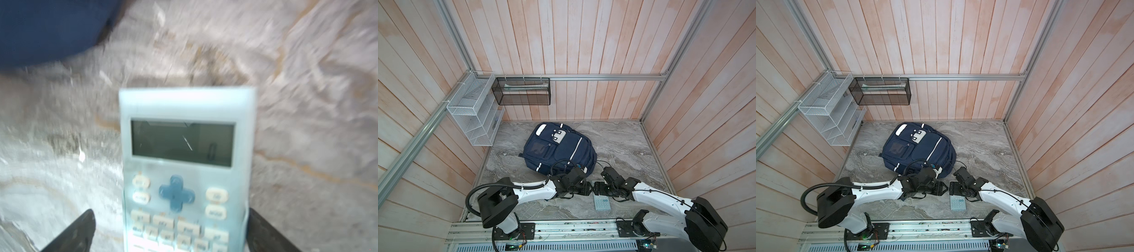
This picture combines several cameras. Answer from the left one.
> how far r the fingers from the calculator at pixel (186, 173)
3.0 cm
